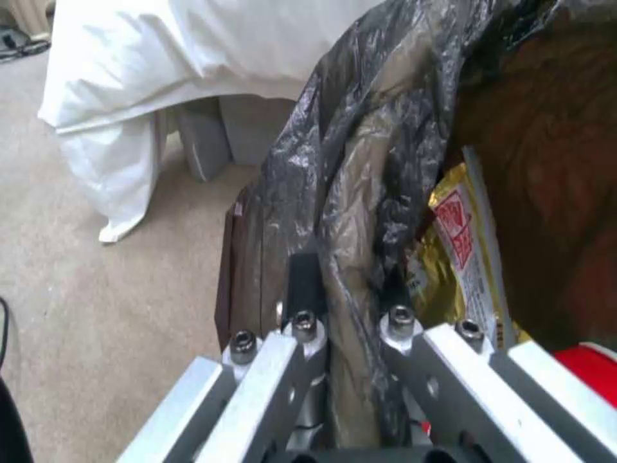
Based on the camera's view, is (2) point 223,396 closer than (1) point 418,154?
Yes

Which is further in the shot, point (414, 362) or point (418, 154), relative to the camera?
point (418, 154)

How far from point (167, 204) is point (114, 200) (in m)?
0.11

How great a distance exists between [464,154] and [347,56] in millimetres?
107

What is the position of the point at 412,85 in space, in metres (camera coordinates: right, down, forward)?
(0.037, -0.039, 0.109)

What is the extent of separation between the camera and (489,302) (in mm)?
192

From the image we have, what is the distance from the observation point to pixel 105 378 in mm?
504

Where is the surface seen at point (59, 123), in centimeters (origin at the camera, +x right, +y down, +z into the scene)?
(-42.7, -14.3, 53.4)

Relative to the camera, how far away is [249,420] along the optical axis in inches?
2.74

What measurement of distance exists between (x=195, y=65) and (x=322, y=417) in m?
0.56

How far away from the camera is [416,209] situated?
116 millimetres

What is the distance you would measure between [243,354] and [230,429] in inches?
1.04

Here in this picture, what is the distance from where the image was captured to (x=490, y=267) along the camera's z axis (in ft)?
0.64

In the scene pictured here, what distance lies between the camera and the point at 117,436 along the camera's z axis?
0.45m

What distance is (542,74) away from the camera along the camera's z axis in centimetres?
15.9

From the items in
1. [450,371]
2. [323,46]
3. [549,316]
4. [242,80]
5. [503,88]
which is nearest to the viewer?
[450,371]

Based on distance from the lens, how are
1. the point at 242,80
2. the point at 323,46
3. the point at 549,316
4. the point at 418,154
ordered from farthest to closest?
the point at 242,80 → the point at 323,46 → the point at 549,316 → the point at 418,154

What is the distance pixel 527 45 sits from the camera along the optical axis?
0.15 meters

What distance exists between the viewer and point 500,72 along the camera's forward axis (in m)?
0.16

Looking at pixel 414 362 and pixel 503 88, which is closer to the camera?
pixel 414 362

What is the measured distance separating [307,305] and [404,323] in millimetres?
31

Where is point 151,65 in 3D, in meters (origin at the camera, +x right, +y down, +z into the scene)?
(-0.266, -0.216, 0.532)

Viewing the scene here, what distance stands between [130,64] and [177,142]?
0.34m
